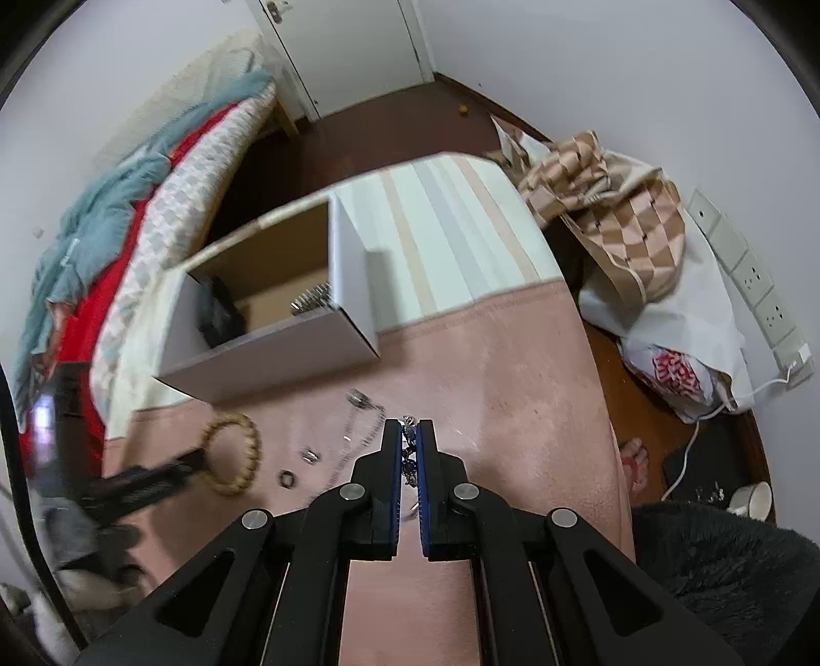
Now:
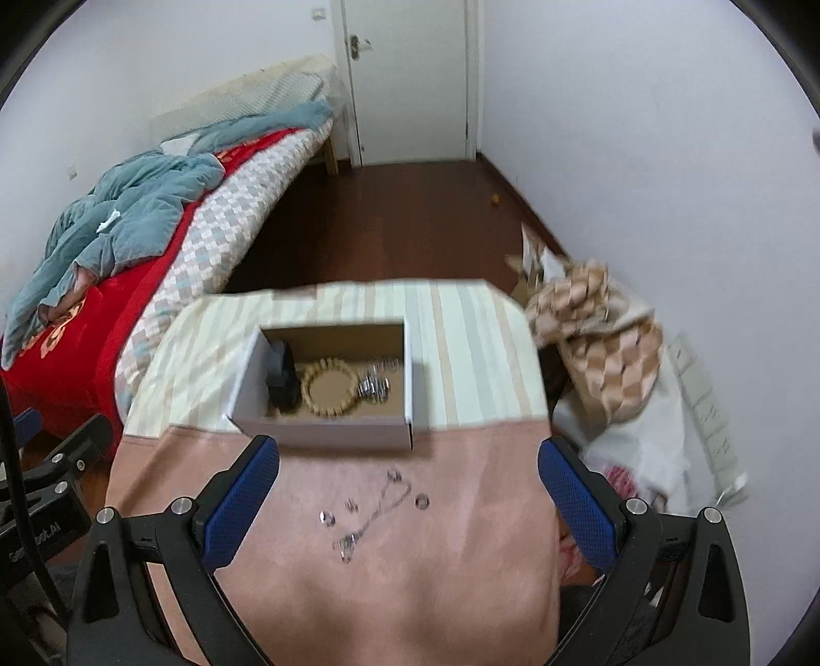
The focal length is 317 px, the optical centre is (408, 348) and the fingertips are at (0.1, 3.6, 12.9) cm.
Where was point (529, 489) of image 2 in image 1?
[560, 381]
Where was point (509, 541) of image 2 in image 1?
[545, 469]
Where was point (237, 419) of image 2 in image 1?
[164, 373]
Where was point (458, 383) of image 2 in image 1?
[429, 261]
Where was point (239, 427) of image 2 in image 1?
[171, 383]
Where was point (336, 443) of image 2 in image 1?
[281, 374]
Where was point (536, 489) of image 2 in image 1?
[570, 379]
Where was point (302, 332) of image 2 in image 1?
[227, 258]
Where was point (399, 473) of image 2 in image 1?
[365, 395]
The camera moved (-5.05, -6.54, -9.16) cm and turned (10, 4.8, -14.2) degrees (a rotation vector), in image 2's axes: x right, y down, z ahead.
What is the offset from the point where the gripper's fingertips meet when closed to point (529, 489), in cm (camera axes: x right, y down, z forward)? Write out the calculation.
Same point in image 1: (560, 381)
Lens distortion: too large to triangulate
Depth by eye ≈ 28.0 cm
Right of the camera ≈ 12.2 cm
Down from the camera ≈ 14.3 cm
From the fingertips = (right, down, depth) − fingertips = (12.2, 14.3, 28.0) − (0.1, 3.6, 12.9) = (12.1, 10.7, 15.1) cm
If I closed now, would that point be between the fingertips? no
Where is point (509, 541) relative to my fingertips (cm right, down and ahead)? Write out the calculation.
Same point in image 1: (545, 469)
Lens distortion: too large to triangulate
Depth by eye ≈ 24.9 cm
Right of the camera ≈ 9.6 cm
Down from the camera ≈ 18.3 cm
From the fingertips = (right, down, depth) − fingertips = (9.6, 18.3, 24.9) − (0.1, 3.6, 12.9) = (9.5, 14.7, 12.0) cm
If I closed now, would that point be between the fingertips? no
